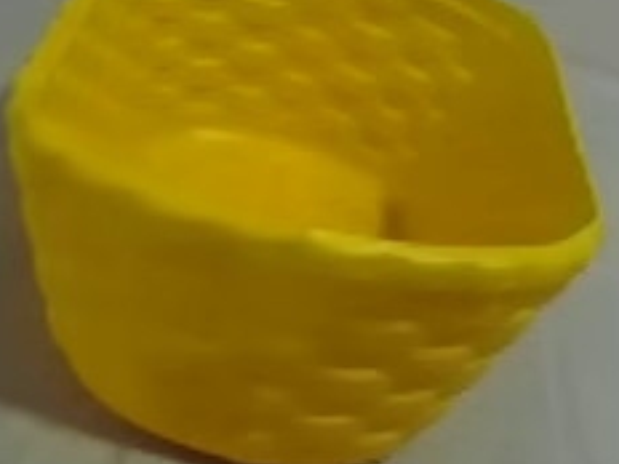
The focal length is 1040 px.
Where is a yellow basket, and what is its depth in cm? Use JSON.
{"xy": [217, 284], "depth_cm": 28.9}
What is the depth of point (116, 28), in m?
0.423
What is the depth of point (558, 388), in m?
0.432
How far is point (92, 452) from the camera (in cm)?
34.6
